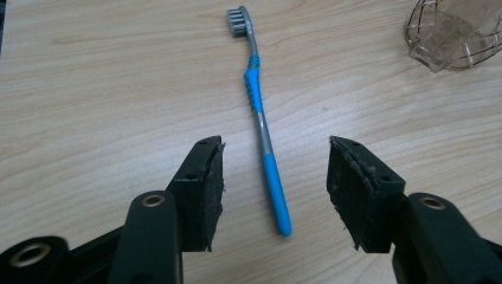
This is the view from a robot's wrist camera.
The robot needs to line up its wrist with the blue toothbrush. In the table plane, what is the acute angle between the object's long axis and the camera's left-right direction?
78°.

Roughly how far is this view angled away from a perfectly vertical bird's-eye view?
24°.

